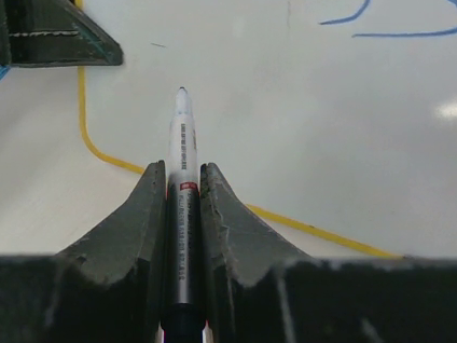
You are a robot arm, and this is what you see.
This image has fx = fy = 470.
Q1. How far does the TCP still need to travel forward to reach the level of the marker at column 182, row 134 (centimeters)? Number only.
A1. 2.5

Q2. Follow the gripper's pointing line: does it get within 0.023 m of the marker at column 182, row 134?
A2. Yes

